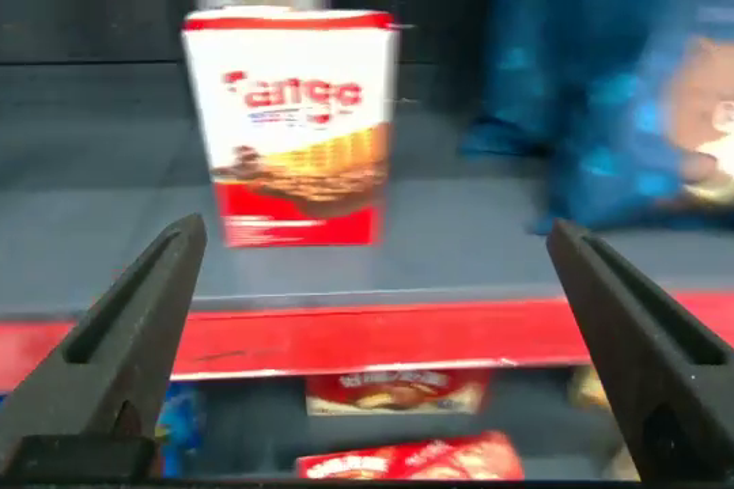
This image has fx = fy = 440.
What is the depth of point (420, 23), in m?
0.476
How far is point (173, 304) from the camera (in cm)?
9.9
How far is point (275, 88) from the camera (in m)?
0.258
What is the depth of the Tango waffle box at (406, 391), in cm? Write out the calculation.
True size ~ 26.5 cm
Edge pixels: (306, 394), (485, 390)
Apparent size = sqrt((485 - 306)**2 + (394 - 390)**2) = 179 px
Depth = focal length * true size / apparent size = 440 * 26.5 / 179 = 65.1 cm
